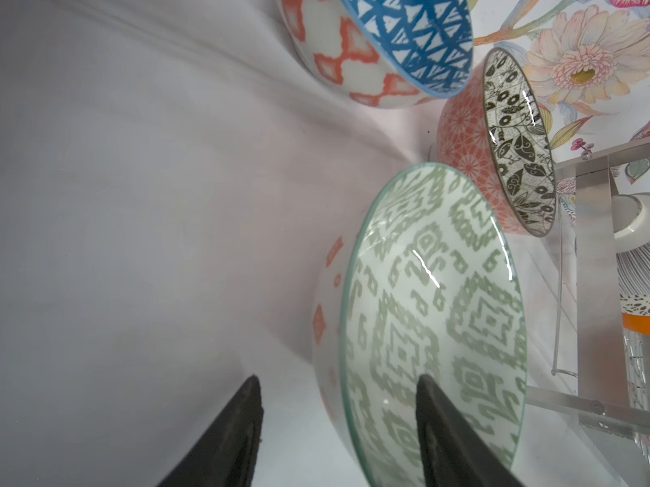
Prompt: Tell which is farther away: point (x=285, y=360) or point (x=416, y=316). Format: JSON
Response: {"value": "point (x=416, y=316)"}

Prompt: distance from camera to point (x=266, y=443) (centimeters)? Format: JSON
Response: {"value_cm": 11.0}

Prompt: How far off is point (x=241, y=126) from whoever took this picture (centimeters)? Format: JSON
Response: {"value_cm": 11.9}

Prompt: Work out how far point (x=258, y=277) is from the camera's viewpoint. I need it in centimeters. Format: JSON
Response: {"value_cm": 11.4}

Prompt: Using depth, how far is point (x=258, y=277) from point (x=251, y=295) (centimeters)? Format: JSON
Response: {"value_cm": 0.7}

